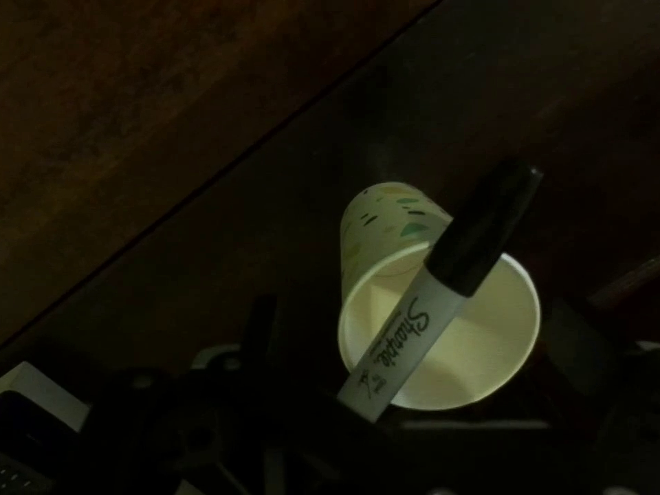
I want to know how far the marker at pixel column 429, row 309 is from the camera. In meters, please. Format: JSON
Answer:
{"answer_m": 0.190}
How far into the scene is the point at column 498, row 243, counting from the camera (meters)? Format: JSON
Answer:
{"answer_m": 0.179}
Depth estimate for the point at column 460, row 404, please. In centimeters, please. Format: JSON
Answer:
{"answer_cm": 23.8}
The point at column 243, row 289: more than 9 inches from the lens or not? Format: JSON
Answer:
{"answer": true}
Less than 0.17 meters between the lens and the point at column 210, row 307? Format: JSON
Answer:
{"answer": false}
